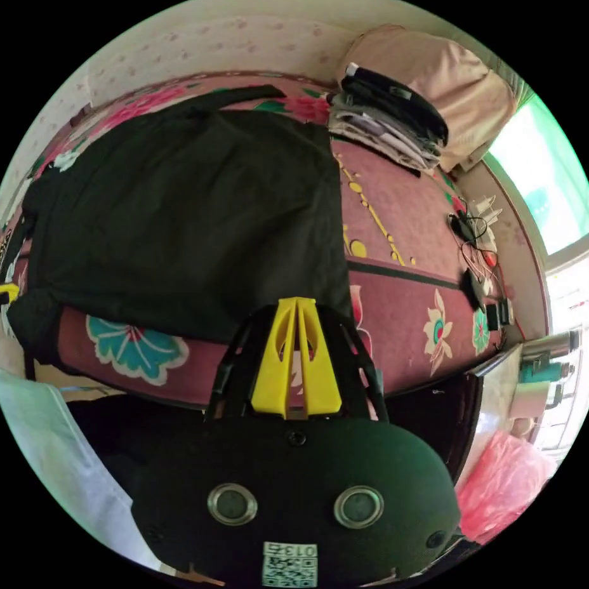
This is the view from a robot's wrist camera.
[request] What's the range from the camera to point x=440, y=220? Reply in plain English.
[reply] Around 51.5 centimetres.
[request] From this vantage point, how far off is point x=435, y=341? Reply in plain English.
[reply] 37.1 centimetres or so.
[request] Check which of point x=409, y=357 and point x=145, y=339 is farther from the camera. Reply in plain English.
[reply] It's point x=409, y=357.
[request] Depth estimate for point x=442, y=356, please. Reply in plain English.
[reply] Point x=442, y=356 sits about 37.1 centimetres away.
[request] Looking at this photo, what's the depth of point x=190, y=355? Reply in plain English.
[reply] Estimated at 24.7 centimetres.
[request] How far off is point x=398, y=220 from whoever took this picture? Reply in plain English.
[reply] Depth: 42.8 centimetres.
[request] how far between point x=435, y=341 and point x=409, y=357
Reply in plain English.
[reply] Roughly 11.1 centimetres.
